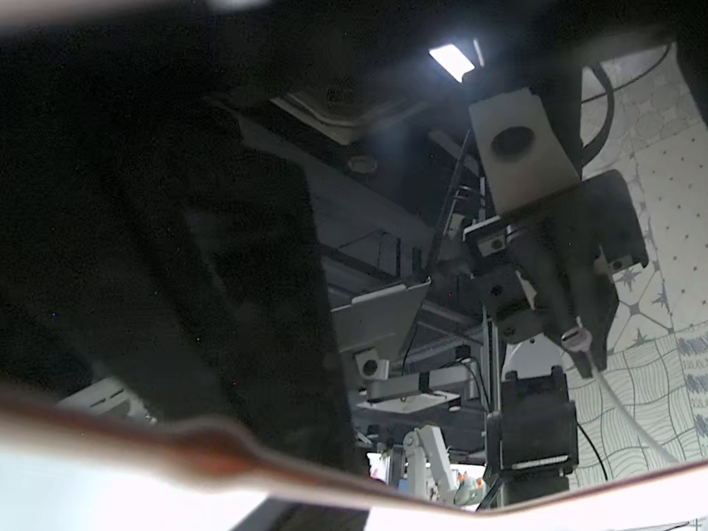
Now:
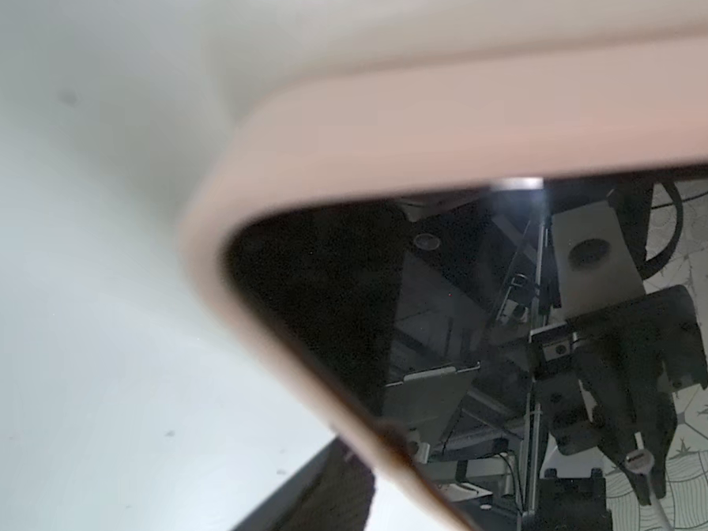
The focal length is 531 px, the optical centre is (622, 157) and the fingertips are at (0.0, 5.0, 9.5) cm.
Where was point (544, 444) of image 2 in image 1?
[503, 348]
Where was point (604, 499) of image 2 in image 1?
[566, 392]
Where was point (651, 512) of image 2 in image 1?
[605, 392]
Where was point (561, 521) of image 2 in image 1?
[525, 416]
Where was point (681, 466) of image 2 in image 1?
[639, 354]
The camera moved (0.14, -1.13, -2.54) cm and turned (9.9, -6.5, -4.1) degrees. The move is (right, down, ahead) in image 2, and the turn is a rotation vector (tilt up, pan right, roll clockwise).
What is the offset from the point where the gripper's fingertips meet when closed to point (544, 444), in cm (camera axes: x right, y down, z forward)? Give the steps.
Match in image 1: (503, 348)
Lens distortion: small
Without the rotation = (503, 348) rotated by (-9.9, 6.5, 4.1) degrees = (541, 446)
Parallax in x = 541 − 544 = -3 px, too small to triangulate
Depth ≈ 8.7 cm
Right of the camera ≈ -1.3 cm
Down from the camera ≈ 4.4 cm
Offset = (right, down, depth) − fingertips = (-1.3, 4.4, 8.7) − (0.0, 5.0, 9.5) = (-1.3, -0.6, -0.8) cm
Would the fingertips close on that exact spot? maybe
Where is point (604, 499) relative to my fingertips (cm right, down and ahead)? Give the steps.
Match in image 1: (566, 392)
Lens distortion: small, but non-square pixels can throw off triangulation
Depth ≈ 10.2 cm
Right of the camera ≈ -0.4 cm
Down from the camera ≈ 6.2 cm
Offset = (right, down, depth) − fingertips = (-0.4, 6.2, 10.2) − (0.0, 5.0, 9.5) = (-0.4, 1.2, 0.7) cm
Would the fingertips close on that exact spot? maybe
